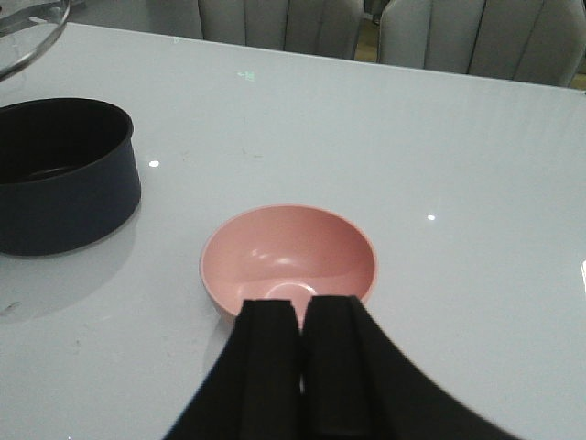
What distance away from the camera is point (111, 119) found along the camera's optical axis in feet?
1.595

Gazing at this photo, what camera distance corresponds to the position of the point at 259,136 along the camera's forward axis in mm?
618

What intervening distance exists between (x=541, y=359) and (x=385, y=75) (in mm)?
582

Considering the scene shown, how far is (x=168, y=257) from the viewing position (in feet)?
1.389

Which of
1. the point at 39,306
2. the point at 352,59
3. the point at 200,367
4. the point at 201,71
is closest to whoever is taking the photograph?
the point at 200,367

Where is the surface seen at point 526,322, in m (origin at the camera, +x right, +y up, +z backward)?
(0.193, -0.092, -0.373)

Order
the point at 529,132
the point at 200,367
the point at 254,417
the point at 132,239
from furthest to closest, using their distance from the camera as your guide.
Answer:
the point at 529,132
the point at 132,239
the point at 200,367
the point at 254,417

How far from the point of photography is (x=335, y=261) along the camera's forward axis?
0.389m

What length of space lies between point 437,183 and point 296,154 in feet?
0.580

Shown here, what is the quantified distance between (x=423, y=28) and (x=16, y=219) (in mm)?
1074

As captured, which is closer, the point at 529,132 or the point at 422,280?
the point at 422,280

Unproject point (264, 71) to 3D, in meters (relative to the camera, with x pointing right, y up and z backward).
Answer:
(-0.047, 0.247, -0.811)

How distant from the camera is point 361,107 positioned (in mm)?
699

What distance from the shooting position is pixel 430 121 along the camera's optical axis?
66.4 cm

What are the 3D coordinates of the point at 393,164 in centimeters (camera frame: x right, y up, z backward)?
(12.9, 5.6, -56.5)

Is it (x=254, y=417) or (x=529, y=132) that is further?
(x=529, y=132)

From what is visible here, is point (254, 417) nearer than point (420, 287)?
Yes

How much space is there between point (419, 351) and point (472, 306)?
0.234 ft

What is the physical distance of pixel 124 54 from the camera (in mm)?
862

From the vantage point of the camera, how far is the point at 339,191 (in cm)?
51.7

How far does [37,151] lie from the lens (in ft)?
1.677

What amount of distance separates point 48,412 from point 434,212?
390mm

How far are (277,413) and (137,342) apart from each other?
306 millimetres
